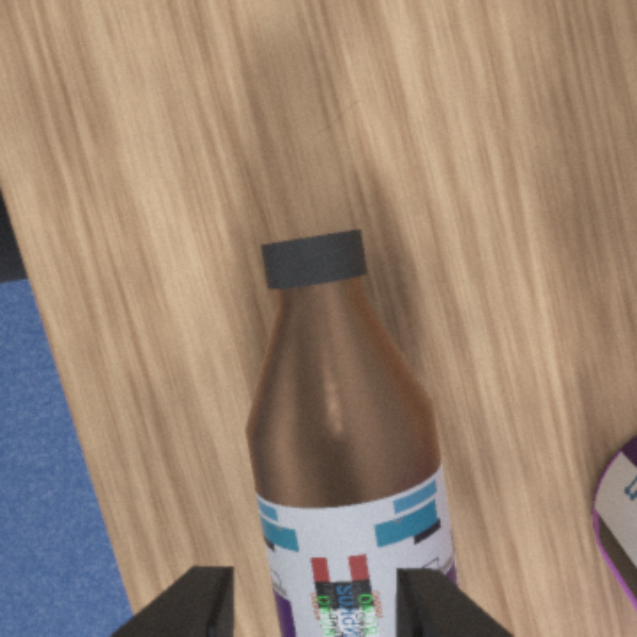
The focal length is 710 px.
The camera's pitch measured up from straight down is 10 degrees.
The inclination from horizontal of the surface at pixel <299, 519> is 25 degrees.
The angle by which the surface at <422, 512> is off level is 48 degrees.
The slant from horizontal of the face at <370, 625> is 6 degrees.
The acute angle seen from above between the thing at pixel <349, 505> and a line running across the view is 81 degrees.
